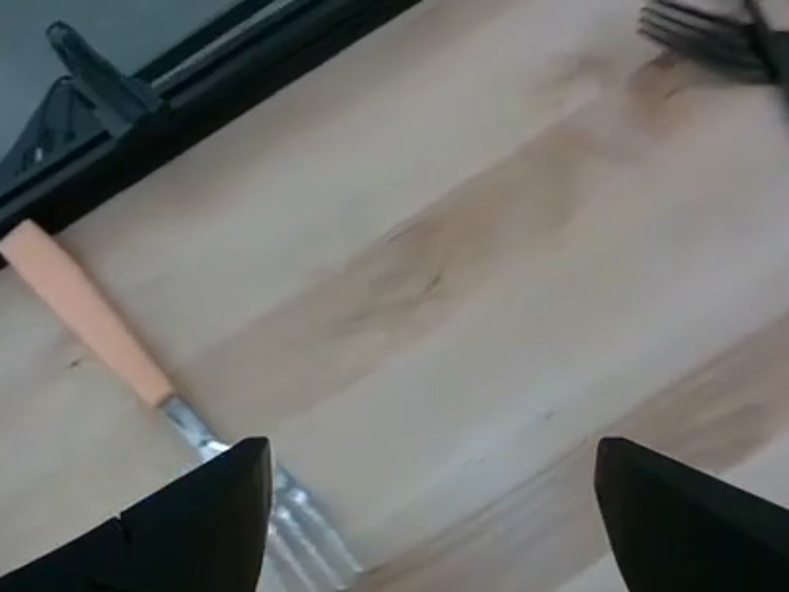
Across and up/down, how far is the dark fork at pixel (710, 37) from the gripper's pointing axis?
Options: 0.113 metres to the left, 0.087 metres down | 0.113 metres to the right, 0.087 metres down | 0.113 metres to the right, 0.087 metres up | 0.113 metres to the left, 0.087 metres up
0.113 metres to the right, 0.087 metres up
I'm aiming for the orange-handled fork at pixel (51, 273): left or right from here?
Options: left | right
left
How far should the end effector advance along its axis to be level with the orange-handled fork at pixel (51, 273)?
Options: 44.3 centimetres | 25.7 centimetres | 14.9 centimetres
14.9 centimetres
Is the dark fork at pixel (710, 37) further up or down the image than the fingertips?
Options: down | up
up
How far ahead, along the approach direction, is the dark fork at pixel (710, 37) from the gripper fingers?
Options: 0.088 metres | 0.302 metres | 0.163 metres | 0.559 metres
0.163 metres
